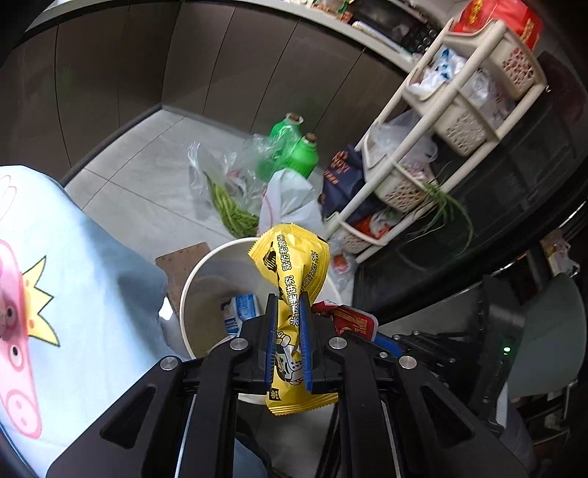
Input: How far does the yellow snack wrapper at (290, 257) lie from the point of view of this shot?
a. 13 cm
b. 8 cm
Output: a.
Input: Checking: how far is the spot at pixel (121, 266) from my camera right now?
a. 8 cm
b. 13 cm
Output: b.
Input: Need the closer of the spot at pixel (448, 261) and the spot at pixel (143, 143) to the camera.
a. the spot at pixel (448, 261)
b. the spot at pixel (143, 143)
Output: a.
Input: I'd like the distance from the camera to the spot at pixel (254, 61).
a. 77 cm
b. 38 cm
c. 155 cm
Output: a.
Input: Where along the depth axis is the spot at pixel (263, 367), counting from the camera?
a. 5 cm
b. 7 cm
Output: b.
